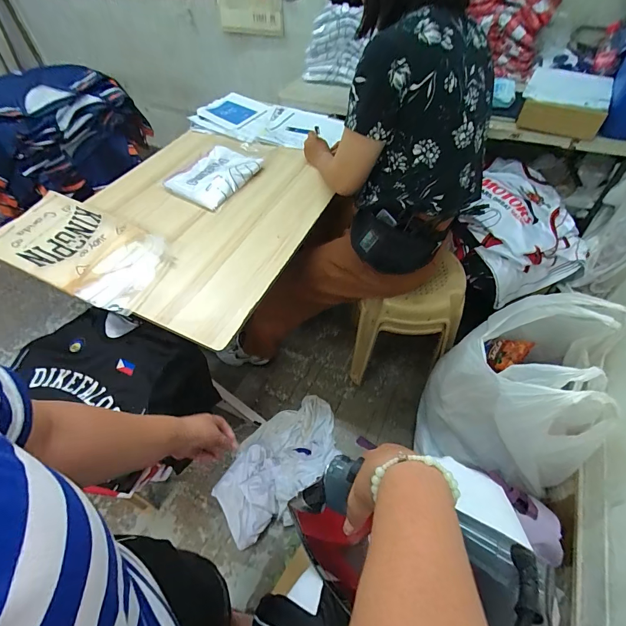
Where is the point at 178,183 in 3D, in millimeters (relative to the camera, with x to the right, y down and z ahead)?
(-380, -366, 967)

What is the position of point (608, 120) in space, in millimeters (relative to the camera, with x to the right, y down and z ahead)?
(779, -508, 906)

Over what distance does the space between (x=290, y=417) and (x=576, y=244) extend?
3.563 ft

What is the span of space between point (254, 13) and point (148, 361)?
4.845 feet

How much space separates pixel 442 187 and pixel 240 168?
0.583 meters

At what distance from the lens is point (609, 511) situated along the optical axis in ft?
2.264

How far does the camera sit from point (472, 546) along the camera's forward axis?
288mm

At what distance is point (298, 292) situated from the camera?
3.177 ft

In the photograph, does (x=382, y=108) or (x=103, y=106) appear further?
(x=103, y=106)

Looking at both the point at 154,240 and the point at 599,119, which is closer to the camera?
the point at 154,240

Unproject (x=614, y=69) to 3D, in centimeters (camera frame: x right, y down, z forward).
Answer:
(90.3, -73.0, 102.8)

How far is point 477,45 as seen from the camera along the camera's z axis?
69.8 cm

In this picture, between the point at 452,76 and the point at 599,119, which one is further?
the point at 599,119

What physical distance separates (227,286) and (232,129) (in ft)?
2.243

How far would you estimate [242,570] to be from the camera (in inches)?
39.35

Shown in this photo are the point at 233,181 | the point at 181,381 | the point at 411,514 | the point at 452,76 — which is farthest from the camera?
the point at 233,181

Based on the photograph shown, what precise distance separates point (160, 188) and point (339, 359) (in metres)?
0.863

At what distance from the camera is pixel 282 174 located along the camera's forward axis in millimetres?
1042

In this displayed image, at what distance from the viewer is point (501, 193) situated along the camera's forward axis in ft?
3.409

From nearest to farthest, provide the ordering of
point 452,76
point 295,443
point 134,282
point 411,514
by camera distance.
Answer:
point 411,514 → point 452,76 → point 134,282 → point 295,443

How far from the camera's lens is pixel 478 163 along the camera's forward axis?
0.785 m

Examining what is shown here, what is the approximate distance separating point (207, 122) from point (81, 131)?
465 millimetres

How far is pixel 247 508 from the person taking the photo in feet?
3.301
